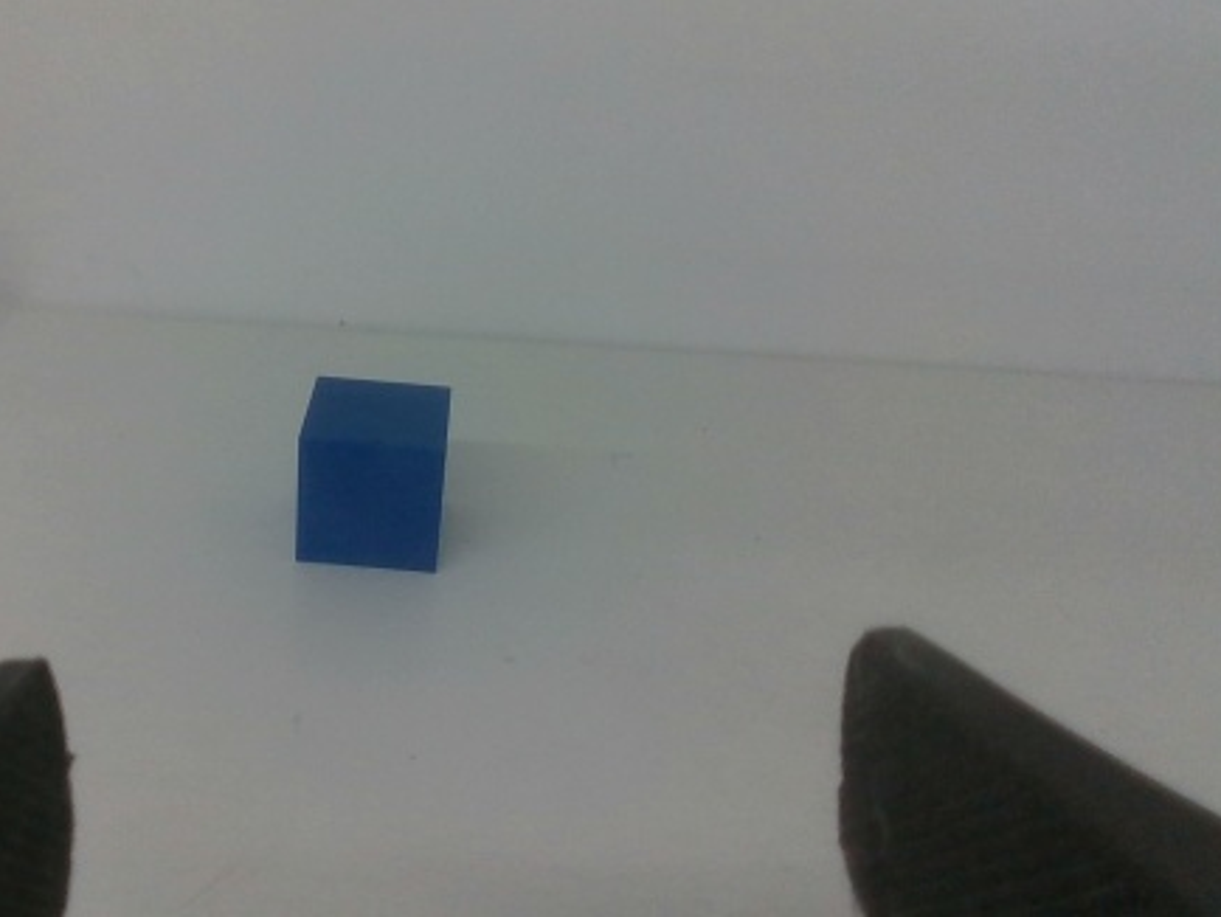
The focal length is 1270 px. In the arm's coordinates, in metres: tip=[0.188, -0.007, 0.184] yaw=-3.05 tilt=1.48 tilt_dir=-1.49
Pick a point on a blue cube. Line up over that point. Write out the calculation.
Blue cube: pixel (378, 423)
Where the gripper would land: below the picture
Gap right in the picture ≈ -0.008 m
Gap up in the picture ≈ 0.306 m
Picture right, in the arm's axes = (cos(yaw), sin(yaw)) = (cos(-3.05), sin(-3.05)) = (-0.996, -0.091)
Picture up, in the arm's axes = (-sin(yaw), cos(yaw)) = (0.091, -0.996)
Move = gap right × picture right + gap up × picture up = -0.008 × (-0.996, -0.091) + 0.306 × (0.091, -0.996) = (0.036, -0.304) m
New position = tip + move = (0.188, -0.007) + (0.036, -0.304) = (0.224, -0.311) m
Distance to move = √(0.036² + (-0.304)²) = 0.306 m
Lined up to begin with (within 0.02 m)? 0.306 ≥ 0.02, so no
